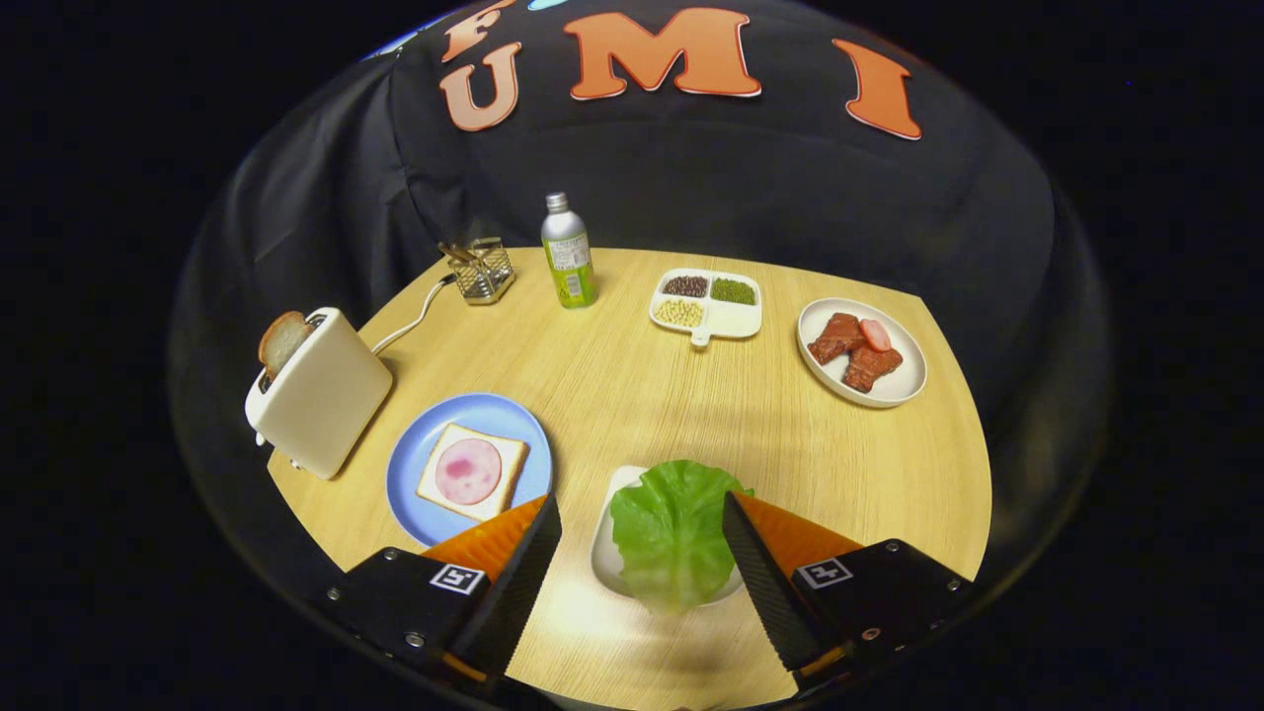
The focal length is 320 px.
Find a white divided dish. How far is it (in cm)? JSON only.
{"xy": [736, 318], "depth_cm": 42.3}
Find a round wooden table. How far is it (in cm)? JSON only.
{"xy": [632, 395], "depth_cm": 36.8}
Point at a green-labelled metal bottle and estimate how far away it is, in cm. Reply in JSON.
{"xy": [568, 252], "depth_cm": 40.4}
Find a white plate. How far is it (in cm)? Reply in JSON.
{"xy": [903, 385], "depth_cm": 31.7}
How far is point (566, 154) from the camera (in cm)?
55.5
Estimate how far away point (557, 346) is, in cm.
43.7
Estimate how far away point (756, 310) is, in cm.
42.8
